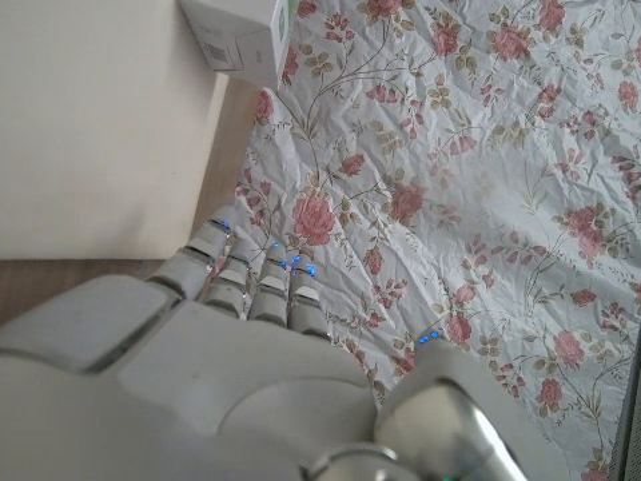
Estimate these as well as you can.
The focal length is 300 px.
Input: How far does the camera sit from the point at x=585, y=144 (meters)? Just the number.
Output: 0.588
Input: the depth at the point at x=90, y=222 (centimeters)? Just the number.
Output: 15.5
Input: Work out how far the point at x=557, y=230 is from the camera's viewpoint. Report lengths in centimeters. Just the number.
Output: 59.4
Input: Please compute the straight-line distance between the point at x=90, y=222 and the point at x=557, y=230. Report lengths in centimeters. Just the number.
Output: 72.9
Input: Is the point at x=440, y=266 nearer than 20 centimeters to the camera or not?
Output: No
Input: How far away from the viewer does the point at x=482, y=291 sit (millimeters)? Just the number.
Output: 577
